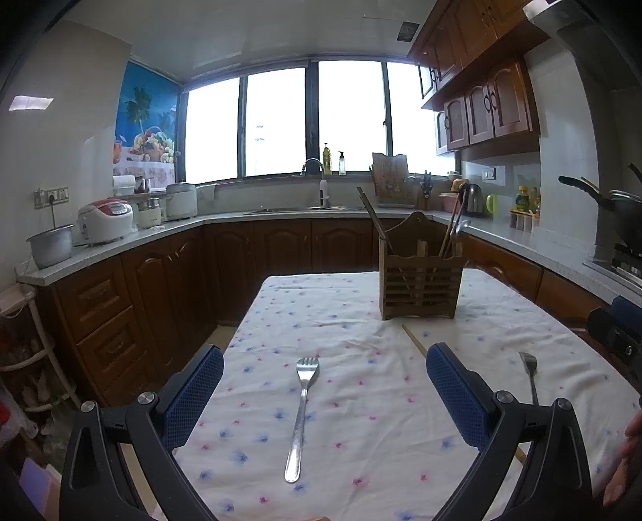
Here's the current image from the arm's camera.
the point at (226, 237) vs the point at (437, 359) nearer camera	The point at (437, 359).
the wooden utensil holder seen at (419, 281) distance from the point at (244, 242)	118.6cm.
the point at (233, 443) depth from viewpoint	18.7cm.
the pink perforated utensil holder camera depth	Pink perforated utensil holder not visible.
